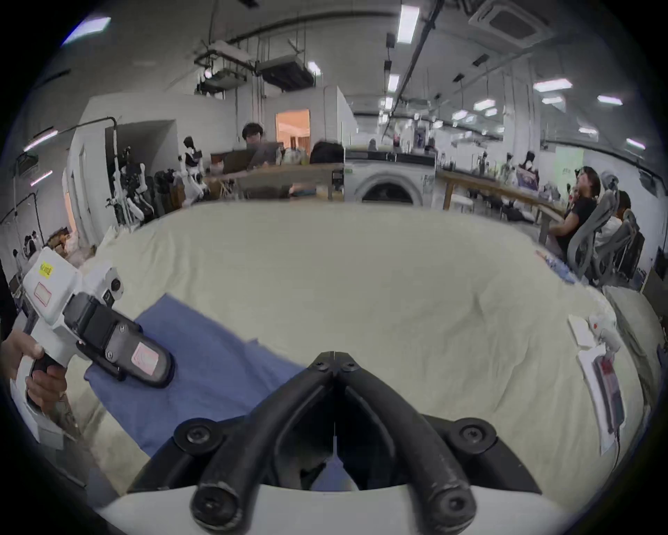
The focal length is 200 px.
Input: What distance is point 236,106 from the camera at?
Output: 163.2 inches
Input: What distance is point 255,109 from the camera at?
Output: 170.6 inches
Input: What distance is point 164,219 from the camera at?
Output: 32.9 inches
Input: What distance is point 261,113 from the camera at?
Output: 182.8 inches
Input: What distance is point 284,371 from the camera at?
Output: 7.4 inches
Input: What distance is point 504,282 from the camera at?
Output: 12.9 inches
